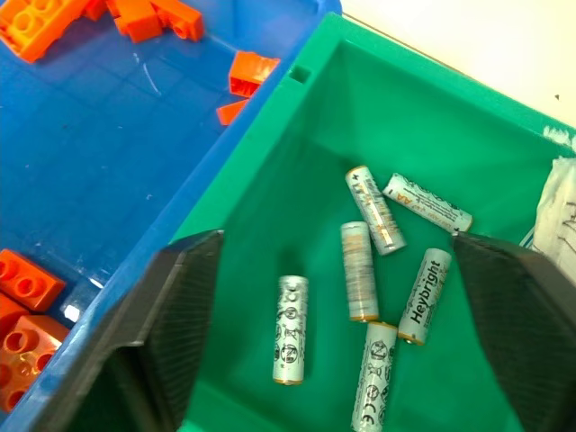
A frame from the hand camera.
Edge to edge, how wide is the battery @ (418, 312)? about 13 millimetres
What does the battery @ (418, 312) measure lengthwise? about 49 millimetres
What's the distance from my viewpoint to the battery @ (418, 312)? about 173 millimetres
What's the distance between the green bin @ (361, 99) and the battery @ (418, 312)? about 105 millimetres
